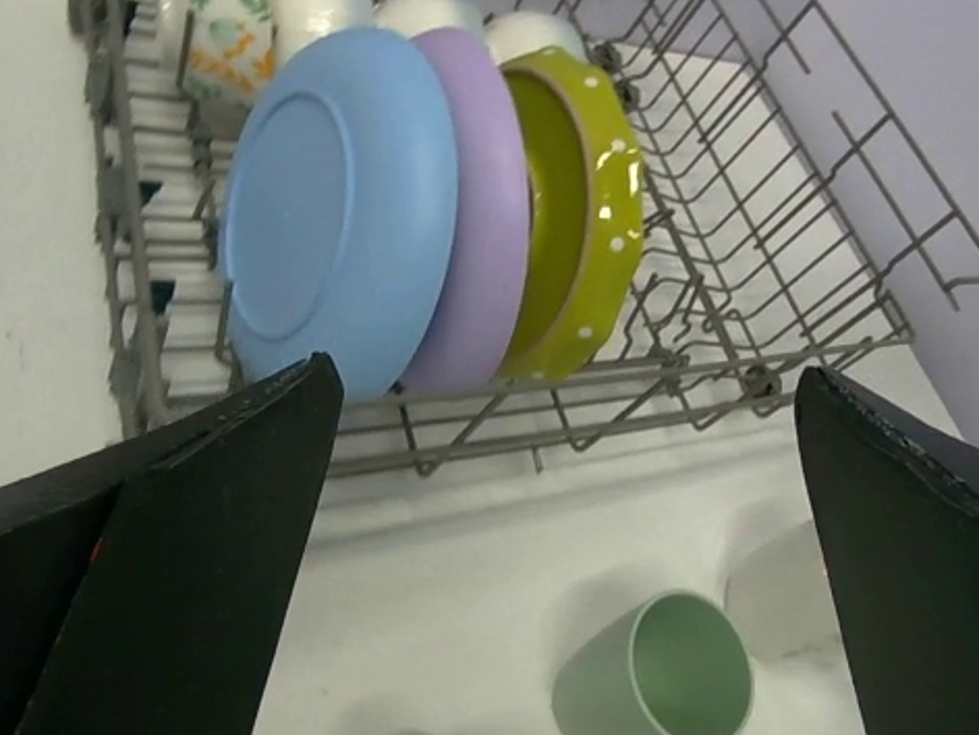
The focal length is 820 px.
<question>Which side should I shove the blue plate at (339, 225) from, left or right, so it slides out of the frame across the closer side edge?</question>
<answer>right</answer>
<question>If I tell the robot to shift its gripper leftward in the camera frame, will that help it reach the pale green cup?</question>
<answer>no</answer>
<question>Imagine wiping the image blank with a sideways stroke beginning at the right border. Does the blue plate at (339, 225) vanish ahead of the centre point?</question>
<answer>no</answer>
